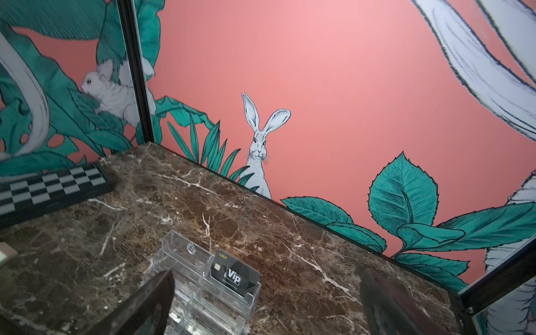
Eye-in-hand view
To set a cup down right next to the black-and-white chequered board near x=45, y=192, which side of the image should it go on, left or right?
left
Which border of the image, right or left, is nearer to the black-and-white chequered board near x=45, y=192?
left
